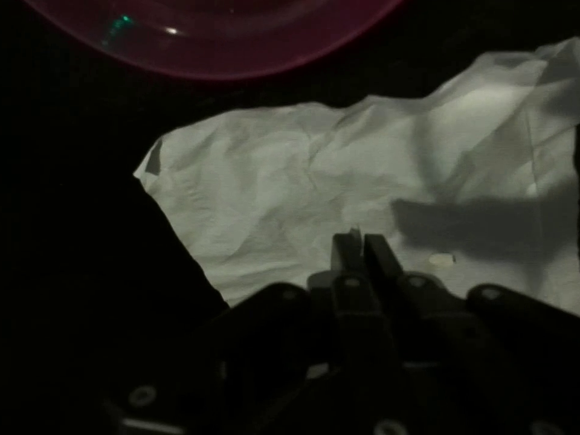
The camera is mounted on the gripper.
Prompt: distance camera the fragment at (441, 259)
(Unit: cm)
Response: That's 24.1 centimetres.

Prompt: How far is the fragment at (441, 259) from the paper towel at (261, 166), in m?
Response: They're about 0.110 metres apart.

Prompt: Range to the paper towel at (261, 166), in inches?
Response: The camera is 8.4 inches from the paper towel at (261, 166).

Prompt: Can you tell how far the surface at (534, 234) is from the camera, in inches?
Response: Depth: 8.9 inches.

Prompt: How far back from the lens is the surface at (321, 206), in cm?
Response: Approximately 22.6 centimetres.

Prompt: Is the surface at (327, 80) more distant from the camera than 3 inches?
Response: yes

